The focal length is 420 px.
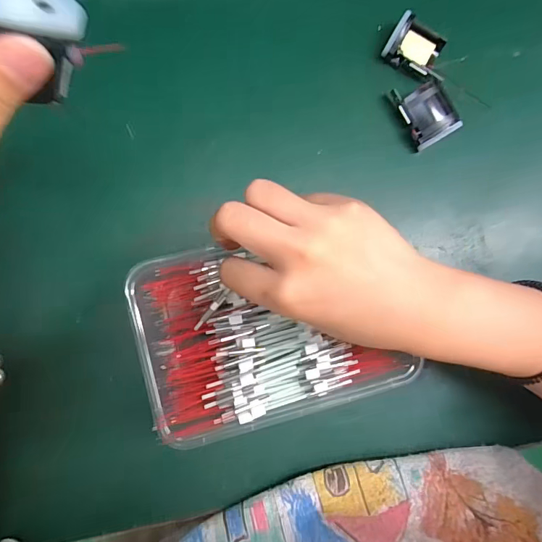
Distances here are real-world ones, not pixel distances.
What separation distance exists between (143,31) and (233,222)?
8.11 inches

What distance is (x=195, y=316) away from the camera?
0.27 m

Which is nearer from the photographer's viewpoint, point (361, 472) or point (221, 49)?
point (361, 472)

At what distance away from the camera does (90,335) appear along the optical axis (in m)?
0.29

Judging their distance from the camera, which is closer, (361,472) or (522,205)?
(361,472)

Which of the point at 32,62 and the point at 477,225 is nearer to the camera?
the point at 32,62

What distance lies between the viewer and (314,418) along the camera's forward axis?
0.31m

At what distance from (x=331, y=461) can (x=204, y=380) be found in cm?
11.9

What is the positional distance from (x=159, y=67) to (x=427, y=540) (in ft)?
1.18

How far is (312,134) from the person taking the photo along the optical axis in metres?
0.32

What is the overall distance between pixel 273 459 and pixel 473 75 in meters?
0.34

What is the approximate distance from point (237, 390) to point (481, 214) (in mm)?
237

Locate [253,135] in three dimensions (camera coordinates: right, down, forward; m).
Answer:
(-0.014, -0.107, 0.328)

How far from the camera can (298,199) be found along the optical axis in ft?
0.65

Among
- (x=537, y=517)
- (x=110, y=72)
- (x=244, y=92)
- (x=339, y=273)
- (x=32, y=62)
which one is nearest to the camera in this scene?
(x=32, y=62)

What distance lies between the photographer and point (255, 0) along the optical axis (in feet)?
1.06

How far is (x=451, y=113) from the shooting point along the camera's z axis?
0.31m

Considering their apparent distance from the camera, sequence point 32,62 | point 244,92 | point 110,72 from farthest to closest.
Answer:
1. point 244,92
2. point 110,72
3. point 32,62

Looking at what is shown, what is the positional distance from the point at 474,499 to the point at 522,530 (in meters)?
0.03

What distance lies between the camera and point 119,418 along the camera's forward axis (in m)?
0.29

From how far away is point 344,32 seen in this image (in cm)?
32.8

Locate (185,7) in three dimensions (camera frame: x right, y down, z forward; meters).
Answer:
(-0.065, -0.198, 0.314)

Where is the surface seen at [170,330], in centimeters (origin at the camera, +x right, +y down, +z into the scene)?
(-6.3, 3.7, 26.3)
